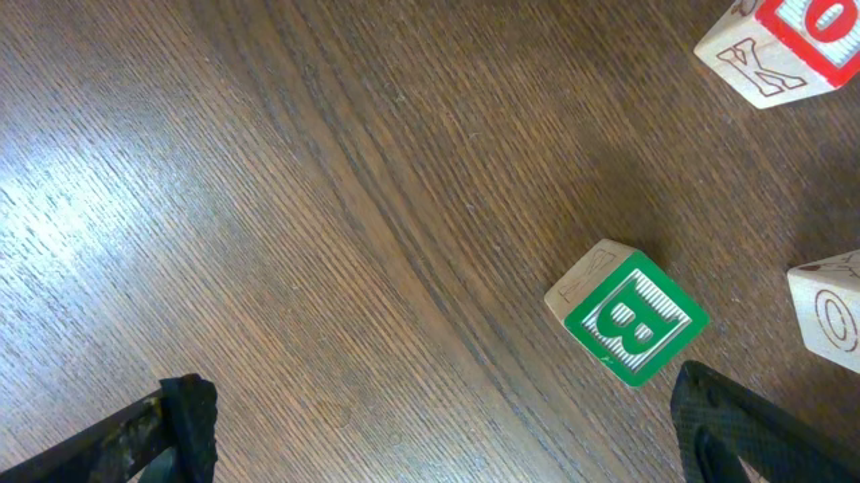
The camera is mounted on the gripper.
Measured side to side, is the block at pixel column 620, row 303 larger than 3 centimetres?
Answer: Yes.
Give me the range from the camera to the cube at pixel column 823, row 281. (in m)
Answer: I'd say 0.170 metres.
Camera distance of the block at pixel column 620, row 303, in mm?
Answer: Somewhere near 157 millimetres.
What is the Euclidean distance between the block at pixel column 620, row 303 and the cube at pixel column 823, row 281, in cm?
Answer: They're about 8.8 centimetres apart.
